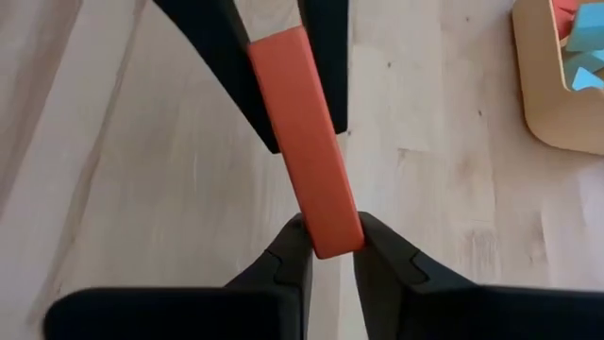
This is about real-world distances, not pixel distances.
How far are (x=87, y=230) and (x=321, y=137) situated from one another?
206 millimetres

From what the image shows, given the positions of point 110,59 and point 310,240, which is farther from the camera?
point 110,59

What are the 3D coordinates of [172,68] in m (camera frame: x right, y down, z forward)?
(-0.107, -0.084, 0.249)

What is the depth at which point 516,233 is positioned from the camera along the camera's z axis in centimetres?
26.7

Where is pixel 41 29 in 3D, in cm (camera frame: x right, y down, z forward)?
(-20.4, -11.0, 23.8)

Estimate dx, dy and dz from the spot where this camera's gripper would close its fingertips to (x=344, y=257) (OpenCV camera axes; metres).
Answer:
(0.021, 0.048, 0.126)

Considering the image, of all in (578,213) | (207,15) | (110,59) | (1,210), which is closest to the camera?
(207,15)

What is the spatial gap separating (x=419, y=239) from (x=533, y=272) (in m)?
0.108

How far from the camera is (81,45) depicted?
240 millimetres

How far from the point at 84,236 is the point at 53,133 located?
0.261 ft

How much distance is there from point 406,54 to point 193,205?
0.783 ft

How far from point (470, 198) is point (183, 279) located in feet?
0.794

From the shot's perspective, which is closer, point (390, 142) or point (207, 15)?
point (207, 15)

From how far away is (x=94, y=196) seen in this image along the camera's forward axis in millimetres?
214

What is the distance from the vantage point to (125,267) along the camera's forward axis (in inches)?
8.12

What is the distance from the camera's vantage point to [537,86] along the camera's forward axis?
28.1 cm

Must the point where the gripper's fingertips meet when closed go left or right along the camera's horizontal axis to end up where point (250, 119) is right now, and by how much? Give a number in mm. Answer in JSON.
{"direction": "left", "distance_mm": 26}

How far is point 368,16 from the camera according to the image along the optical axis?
30.0cm

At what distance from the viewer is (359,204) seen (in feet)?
0.814

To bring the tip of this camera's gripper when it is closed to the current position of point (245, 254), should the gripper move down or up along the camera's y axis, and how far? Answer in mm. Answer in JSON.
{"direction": "down", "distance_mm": 42}

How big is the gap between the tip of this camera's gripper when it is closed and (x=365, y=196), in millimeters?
147

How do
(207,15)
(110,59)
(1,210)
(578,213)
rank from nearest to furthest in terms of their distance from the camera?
(207,15)
(1,210)
(110,59)
(578,213)

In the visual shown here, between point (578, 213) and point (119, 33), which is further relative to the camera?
point (578, 213)

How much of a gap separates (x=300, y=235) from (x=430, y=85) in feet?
0.856

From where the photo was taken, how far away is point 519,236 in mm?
267

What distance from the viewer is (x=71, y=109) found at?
22.6 centimetres

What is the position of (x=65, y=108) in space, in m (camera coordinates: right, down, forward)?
(-0.177, -0.047, 0.226)
